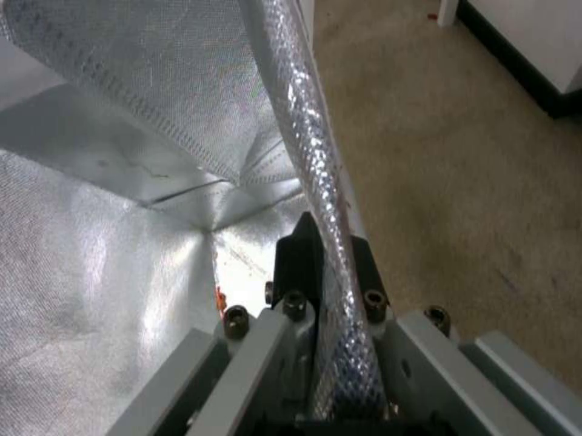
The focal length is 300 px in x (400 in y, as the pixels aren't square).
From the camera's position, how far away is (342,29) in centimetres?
106.2

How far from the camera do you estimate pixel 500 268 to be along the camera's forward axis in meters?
0.611

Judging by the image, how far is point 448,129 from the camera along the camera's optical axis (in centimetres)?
80.1

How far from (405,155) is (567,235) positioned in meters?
0.368

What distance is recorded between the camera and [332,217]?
0.099m

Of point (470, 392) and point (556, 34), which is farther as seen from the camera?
point (556, 34)

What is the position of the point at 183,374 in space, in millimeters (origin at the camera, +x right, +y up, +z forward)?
(-26, -29, 73)

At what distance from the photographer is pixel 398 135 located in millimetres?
804

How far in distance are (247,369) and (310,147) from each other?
0.057 meters

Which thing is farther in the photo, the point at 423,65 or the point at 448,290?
the point at 423,65

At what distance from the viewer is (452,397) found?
0.064m

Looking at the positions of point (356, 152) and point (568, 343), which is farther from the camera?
point (356, 152)

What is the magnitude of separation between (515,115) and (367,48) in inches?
18.48

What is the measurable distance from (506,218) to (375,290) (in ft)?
2.400

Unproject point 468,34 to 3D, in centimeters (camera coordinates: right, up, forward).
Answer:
(61.3, 47.9, 98.8)

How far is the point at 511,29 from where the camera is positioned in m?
0.859

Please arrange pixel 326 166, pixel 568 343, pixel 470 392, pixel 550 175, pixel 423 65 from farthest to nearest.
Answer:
pixel 423 65
pixel 550 175
pixel 568 343
pixel 326 166
pixel 470 392

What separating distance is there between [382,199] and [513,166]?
34.5 cm

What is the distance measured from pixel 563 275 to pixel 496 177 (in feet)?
0.694

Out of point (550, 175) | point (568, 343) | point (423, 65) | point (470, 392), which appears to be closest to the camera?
point (470, 392)

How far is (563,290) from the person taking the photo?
581 millimetres

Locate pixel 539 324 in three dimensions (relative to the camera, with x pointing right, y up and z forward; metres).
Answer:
(0.479, -0.150, 0.555)

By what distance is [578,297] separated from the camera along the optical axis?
57.3cm
